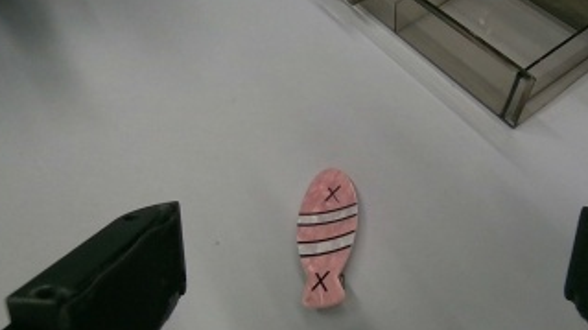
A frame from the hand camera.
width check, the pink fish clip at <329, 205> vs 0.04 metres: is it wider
nope
